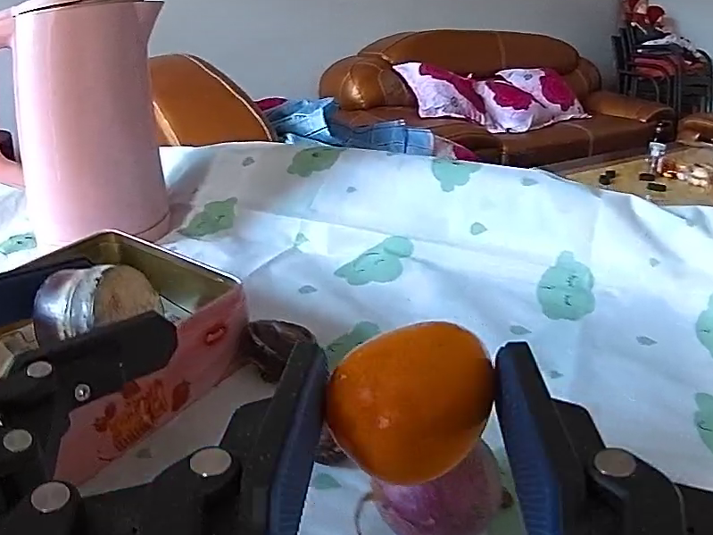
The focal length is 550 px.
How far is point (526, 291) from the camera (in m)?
0.389
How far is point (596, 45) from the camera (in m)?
4.092
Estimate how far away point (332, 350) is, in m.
0.318
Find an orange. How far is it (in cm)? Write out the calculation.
Position in the image: (412, 397)
Edge pixels: (337, 441), (491, 364)
Size in pixels = √((491 − 337)² + (441 − 364)²) = 172 px
Physical size ≈ 3.7 cm
Distance from the camera = focal length × physical size ÷ size in pixels = 550 × 3.7 ÷ 172 = 11.8 cm
